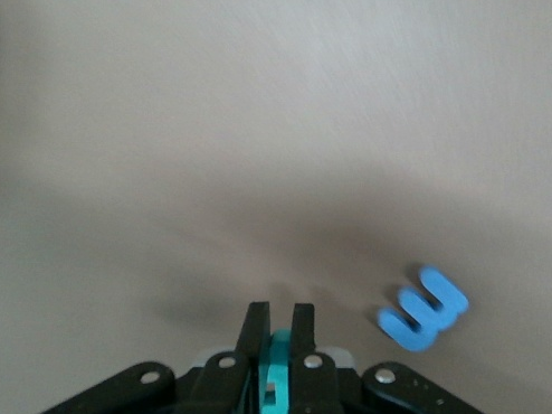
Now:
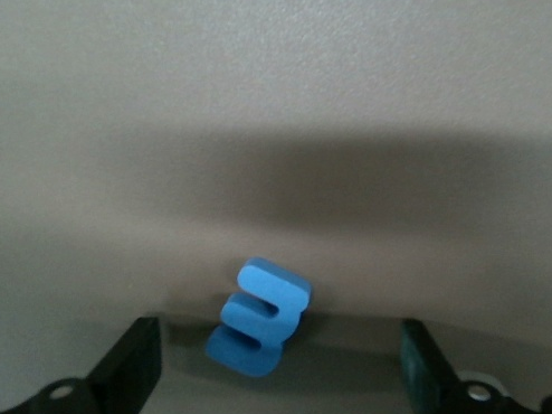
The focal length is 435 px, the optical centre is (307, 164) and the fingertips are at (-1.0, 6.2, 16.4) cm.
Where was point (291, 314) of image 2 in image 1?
[451, 312]
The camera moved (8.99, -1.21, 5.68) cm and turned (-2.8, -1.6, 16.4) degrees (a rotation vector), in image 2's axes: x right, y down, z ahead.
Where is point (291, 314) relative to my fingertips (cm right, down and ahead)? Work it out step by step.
Match in image 1: (451, 312)
Lens distortion: small
With the camera's turn undone = (451, 312) rotated by (2.8, 1.6, -16.4) degrees = (496, 242)
Disparity in x = 496 - 291 = 205 px
Pixels from centre = 496 - 307 = 189 px
Depth = (focal length * move right - pixels from centre * move ahead) / disparity = (435 * 8.99 - 189 * 5.68) / 205 = (3910.65 - 1073.52) / 205 = 2837.13 / 205 = 13.8 cm
Right of the camera = (x - centre x) * depth / focal length = (291 - 307) * 13.8 / 435 = -0.5 cm
Down from the camera = (y - centre y) * depth / focal length = (314 - 164) * 13.8 / 435 = 4.8 cm
From the fingertips = (right, down, depth) - fingertips = (-0.5, 4.8, 13.8) - (-1.0, 6.2, 16.4) = (0.5, -1.4, -2.6) cm
Between the fingers? maybe
